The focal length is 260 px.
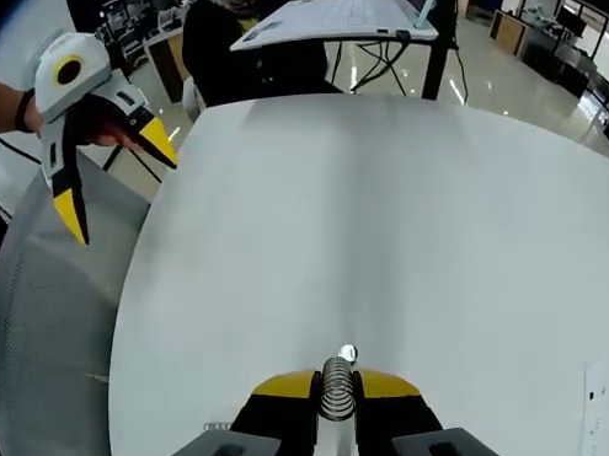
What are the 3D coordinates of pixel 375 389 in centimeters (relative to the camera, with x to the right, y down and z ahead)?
(2.6, 6.0, 8.2)

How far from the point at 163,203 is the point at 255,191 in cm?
13.9

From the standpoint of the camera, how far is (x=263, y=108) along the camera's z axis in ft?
1.34

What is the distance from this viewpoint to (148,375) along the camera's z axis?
0.674ft

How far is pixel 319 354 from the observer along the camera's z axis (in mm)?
203

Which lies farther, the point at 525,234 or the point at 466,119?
the point at 466,119

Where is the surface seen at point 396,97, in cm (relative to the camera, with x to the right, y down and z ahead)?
(15.2, -23.2, 39.4)

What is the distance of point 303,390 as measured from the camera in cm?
8.5

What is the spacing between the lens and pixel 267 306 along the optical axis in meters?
0.23

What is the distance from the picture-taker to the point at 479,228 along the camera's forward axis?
0.25 meters

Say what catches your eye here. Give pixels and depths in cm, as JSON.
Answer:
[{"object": "spring", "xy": [338, 391], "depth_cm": 9.6}]

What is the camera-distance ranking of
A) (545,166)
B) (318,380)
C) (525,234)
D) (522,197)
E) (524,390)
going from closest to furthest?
(318,380) → (524,390) → (525,234) → (522,197) → (545,166)

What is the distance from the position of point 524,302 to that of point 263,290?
27.4cm

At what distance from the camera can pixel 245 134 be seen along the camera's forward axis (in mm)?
375

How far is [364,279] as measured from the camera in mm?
234

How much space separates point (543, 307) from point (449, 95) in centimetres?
205.1

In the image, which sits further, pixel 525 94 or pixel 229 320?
pixel 525 94

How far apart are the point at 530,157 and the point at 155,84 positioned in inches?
105.67
